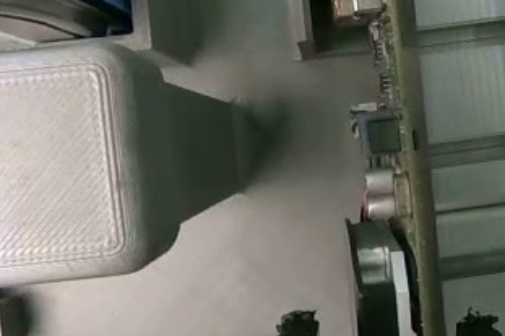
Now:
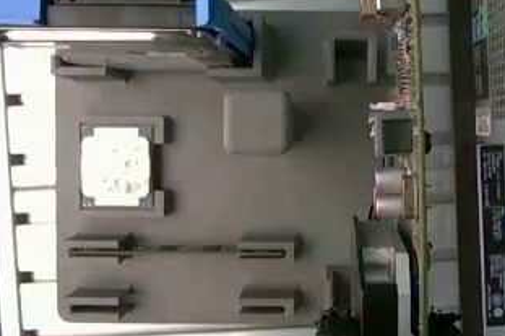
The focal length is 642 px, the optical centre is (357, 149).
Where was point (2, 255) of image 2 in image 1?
out of view
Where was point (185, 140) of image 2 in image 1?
hidden
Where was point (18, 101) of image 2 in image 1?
out of view
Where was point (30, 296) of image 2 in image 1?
out of view
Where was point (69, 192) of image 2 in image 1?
out of view
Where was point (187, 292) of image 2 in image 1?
out of view
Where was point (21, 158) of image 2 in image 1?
out of view
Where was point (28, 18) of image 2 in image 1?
out of view
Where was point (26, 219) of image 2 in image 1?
out of view
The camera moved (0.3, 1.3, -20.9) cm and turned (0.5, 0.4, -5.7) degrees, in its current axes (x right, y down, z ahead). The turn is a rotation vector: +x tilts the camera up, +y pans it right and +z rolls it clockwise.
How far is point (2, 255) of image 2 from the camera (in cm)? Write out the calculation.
Match in image 1: out of view, so can't triangulate
Estimated depth: about 42.9 cm
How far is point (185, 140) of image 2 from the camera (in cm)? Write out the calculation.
Match in image 1: hidden, so can't triangulate
Estimated depth: about 42.2 cm
